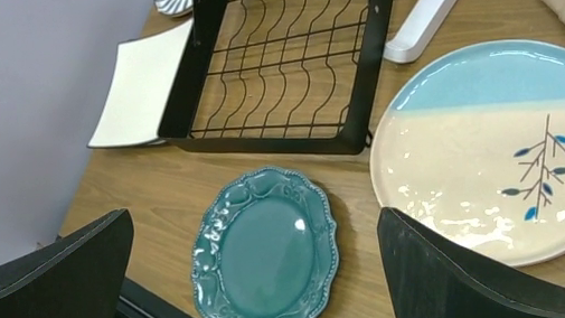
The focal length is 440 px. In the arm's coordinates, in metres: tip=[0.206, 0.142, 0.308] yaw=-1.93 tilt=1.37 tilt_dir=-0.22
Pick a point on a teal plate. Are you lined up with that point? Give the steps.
Teal plate: pixel (265, 258)
Where the gripper would land if it went straight down: (469, 307)
Error right in the image ≈ -0.209 m
Error up in the image ≈ 0.073 m
Image right, in the arm's axes = (cos(yaw), sin(yaw)) = (cos(-1.93), sin(-1.93)) = (-0.352, -0.936)
Image up, in the arm's axes = (-sin(yaw), cos(yaw)) = (0.936, -0.352)
Move = error right × image right + error up × image up = -0.209 × (-0.352, -0.936) + 0.073 × (0.936, -0.352) = (0.142, 0.170) m
Target = tip + move = (0.206, 0.142) + (0.142, 0.170) = (0.348, 0.312) m
Length of the move = √(0.142² + 0.170²) = 0.222 m
Lined up (within 0.02 m)? 0.222 ≥ 0.02, so no
